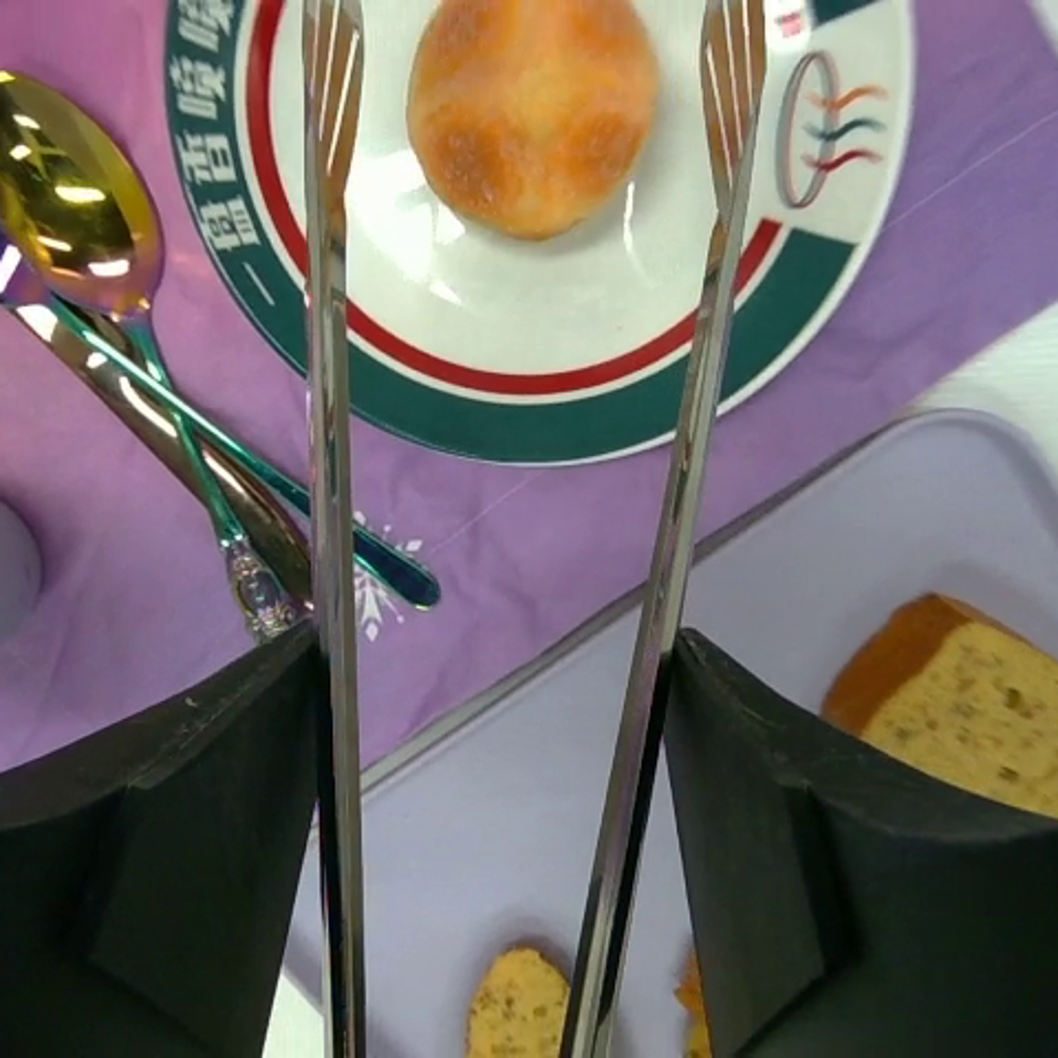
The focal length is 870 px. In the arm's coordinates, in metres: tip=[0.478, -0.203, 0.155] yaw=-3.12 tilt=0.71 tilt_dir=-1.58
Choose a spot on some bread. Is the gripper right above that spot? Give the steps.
Bread: at (532, 93)
Where the gripper would land: (499, 528)
Gap right in the picture ~ 0.008 m
Gap up in the picture ~ 0.115 m
Picture right, in the arm's axes = (cos(yaw), sin(yaw)) = (cos(-3.12), sin(-3.12)) = (-1.000, -0.022)
Picture up, in the arm's axes = (-sin(yaw), cos(yaw)) = (0.022, -1.000)
Move = gap right * picture right + gap up * picture up = 0.008 * (-1.000, -0.022) + 0.115 * (0.022, -1.000) = (-0.005, -0.115) m
Goal = tip + move = (0.478, -0.203) + (-0.005, -0.115) = (0.473, -0.318) m
Length of the move = sqrt((-0.005)**2 + (-0.115)**2) = 0.115 m
Lined up (within 0.02 m)? 0.115 >= 0.02, so no
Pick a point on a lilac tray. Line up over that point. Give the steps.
Lilac tray: at (948, 505)
Where the gripper would land: (499, 528)
Gap right in the picture ~ 0.142 m
Gap up in the picture ~ 0.008 m
Picture right, in the arm's axes = (cos(yaw), sin(yaw)) = (cos(-3.12), sin(-3.12)) = (-1.000, -0.022)
Picture up, in the arm's axes = (-sin(yaw), cos(yaw)) = (0.022, -1.000)
Move = gap right * picture right + gap up * picture up = 0.142 * (-1.000, -0.022) + 0.008 * (0.022, -1.000) = (-0.142, -0.011) m
Goal = tip + move = (0.478, -0.203) + (-0.142, -0.011) = (0.336, -0.214) m
Length of the move = sqrt((-0.142)**2 + (-0.011)**2) = 0.142 m
Lined up already (within 0.02 m)? 0.142 >= 0.02, so no
